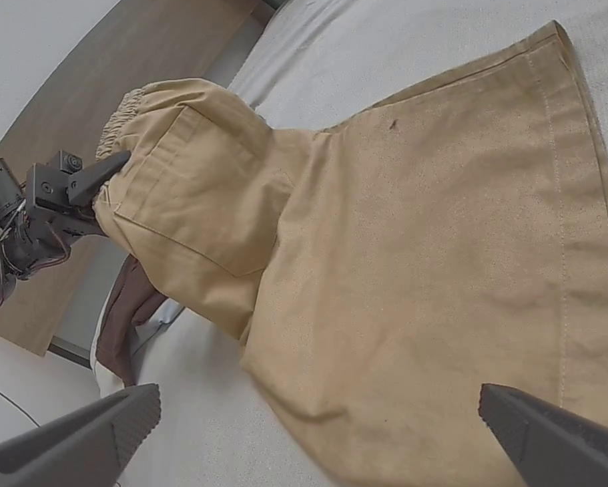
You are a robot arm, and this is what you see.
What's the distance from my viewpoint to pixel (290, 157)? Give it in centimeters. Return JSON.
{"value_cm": 32.0}
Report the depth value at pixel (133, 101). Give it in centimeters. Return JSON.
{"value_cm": 29.1}
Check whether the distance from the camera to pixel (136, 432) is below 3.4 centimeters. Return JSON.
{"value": false}
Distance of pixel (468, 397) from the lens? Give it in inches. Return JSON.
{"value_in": 5.1}
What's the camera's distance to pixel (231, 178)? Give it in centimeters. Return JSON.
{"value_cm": 29.2}
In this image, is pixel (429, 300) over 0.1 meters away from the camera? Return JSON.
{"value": true}
